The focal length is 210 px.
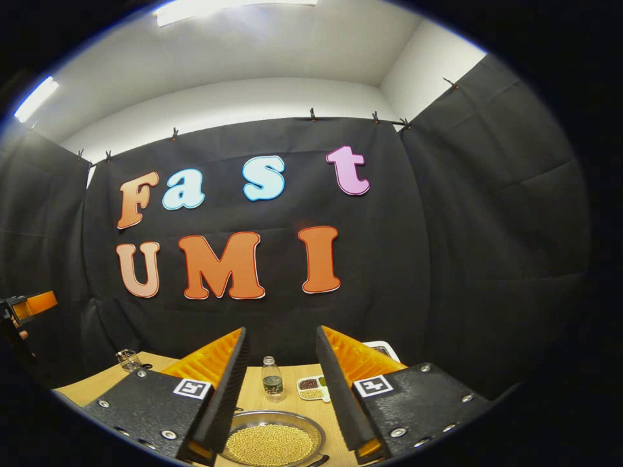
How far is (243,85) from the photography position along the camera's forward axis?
3.881ft

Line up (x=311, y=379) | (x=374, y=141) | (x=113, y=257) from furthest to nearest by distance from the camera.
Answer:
1. (x=374, y=141)
2. (x=113, y=257)
3. (x=311, y=379)

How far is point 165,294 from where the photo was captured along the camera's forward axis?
26.94 inches

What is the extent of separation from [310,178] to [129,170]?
965mm

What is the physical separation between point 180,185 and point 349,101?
4.533ft

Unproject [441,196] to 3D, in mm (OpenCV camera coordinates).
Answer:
(633, -198, 842)

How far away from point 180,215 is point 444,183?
1.21 meters

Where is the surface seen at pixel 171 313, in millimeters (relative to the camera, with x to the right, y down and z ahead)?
(-586, 395, 678)

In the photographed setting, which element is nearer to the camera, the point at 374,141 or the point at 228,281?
the point at 228,281

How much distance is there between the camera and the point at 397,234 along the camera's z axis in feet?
2.89

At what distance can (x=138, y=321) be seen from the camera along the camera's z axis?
62.8cm

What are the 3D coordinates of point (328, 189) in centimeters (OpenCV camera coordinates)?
(7.4, -21.3, 86.4)

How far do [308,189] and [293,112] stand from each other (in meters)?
0.79

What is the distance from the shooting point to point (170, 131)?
1.01 m

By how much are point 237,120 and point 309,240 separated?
101.7 cm

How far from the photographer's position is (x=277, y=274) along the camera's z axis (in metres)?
0.78

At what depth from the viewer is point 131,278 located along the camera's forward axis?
2.123ft

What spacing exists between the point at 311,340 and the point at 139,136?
1.81m

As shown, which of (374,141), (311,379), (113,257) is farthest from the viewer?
(374,141)

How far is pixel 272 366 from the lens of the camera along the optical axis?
455 millimetres

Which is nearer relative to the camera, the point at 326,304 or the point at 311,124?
the point at 326,304

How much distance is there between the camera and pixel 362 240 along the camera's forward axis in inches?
33.62
